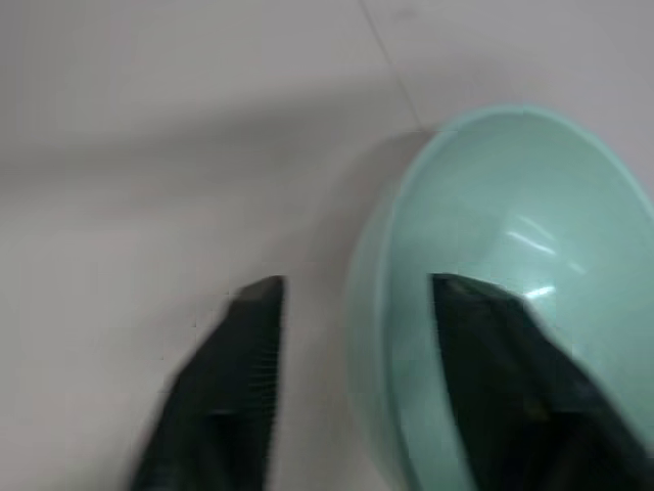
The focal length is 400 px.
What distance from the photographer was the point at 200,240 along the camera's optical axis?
12.6cm

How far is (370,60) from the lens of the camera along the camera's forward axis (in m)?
0.175

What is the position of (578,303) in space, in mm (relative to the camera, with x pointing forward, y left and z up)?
(167, -107, -24)

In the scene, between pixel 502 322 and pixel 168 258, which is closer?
pixel 502 322

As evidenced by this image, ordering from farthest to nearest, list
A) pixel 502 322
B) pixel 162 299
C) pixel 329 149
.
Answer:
pixel 329 149
pixel 162 299
pixel 502 322

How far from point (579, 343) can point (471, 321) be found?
0.124 metres

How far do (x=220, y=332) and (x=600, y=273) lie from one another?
0.158m

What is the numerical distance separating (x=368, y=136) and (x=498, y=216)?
6.0 cm

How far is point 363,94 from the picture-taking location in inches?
6.64

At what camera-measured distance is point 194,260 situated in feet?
0.405

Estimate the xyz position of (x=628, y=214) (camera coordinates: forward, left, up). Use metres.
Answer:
(0.157, -0.121, 0.012)

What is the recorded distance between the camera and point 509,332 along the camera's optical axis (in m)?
0.069

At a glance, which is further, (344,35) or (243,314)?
(344,35)

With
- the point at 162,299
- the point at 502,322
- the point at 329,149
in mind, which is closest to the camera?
the point at 502,322

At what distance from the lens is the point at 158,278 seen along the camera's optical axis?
117 mm

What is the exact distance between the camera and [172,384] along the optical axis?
0.068m

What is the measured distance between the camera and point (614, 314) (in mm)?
163

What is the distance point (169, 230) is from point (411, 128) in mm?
111

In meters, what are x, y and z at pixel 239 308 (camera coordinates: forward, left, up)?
(0.080, 0.016, -0.013)

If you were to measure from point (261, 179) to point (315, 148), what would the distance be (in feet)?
0.085

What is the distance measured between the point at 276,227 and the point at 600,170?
0.126 meters

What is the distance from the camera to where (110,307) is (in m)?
0.111

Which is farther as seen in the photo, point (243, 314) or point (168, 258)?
point (168, 258)
